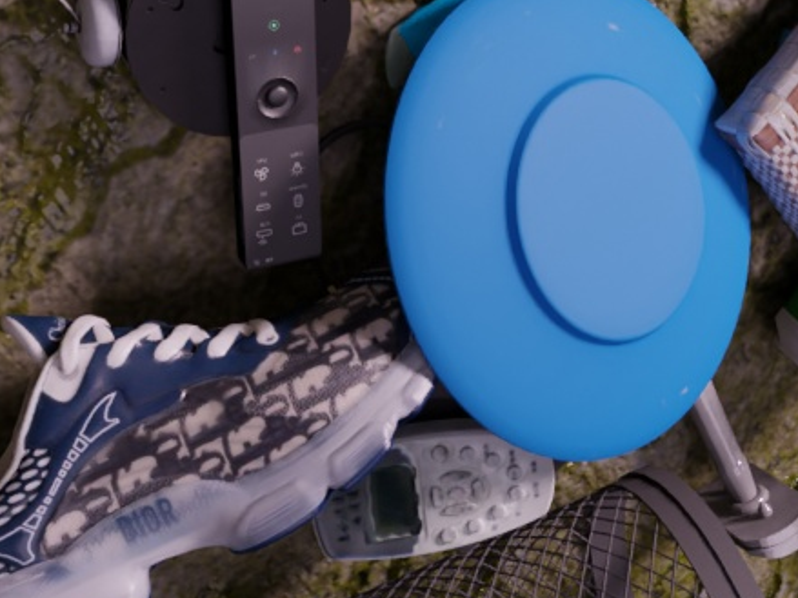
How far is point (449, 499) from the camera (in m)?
0.76
